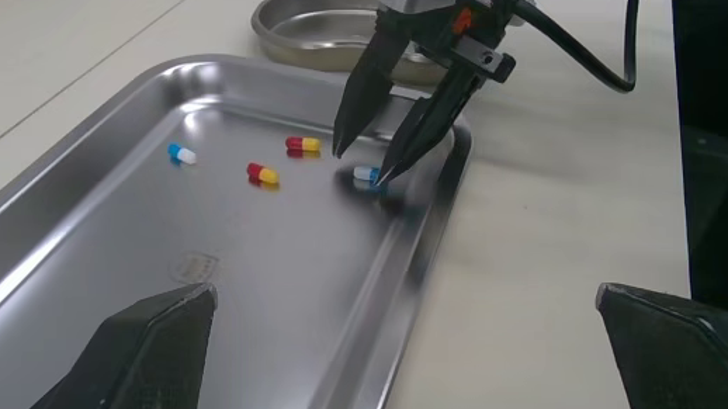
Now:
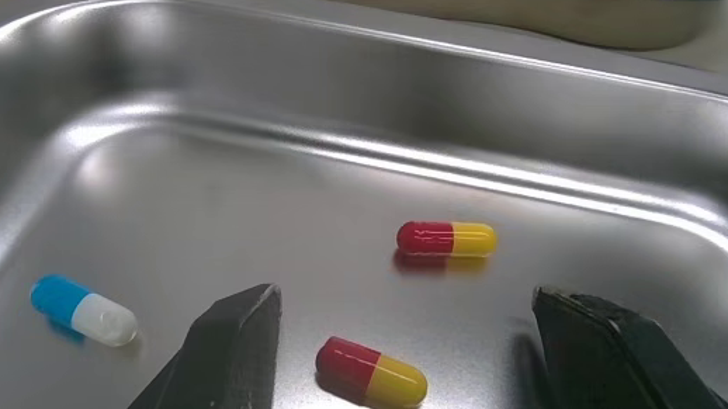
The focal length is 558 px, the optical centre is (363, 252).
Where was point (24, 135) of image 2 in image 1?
[167, 106]
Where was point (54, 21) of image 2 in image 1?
[181, 68]
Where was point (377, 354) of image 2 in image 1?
[264, 168]
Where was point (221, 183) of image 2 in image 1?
[232, 126]
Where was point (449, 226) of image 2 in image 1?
[302, 139]
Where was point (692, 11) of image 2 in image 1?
[445, 69]
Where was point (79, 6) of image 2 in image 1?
[190, 63]
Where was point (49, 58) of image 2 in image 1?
[178, 81]
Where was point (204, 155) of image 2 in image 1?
[228, 117]
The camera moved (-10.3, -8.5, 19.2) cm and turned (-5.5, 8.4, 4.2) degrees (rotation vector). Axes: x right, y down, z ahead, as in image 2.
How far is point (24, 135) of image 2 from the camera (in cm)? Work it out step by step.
Match in image 1: (167, 106)
Lens distortion: small
Corrected for the turn = (167, 106) rotated by (5.5, -8.4, -4.2) degrees = (48, 54)
Shift in y = 54 - 135 = -81 px
Pixels from centre = 54 - 252 = -198 px
Depth = (focal length * move down - pixels from centre * move ahead) / shift = (558 * (-8.5) - (-198) * 19.2) / (-81) = (-4743 - (-3801.6)) / (-81) = -941.4 / (-81) = 11.6 cm
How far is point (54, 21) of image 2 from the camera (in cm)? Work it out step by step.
Match in image 1: (181, 68)
Lens distortion: small
Corrected for the turn = (181, 68) rotated by (5.5, -8.4, -4.2) degrees = (59, 11)
Shift in y = 11 - 21 = -10 px
Pixels from centre = 11 - 252 = -241 px
Depth = (focal length * move down - pixels from centre * move ahead) / shift = (558 * (-8.5) - (-241) * 19.2) / (-10) = (-4743 - (-4627.2)) / (-10) = -115.8 / (-10) = 11.6 cm
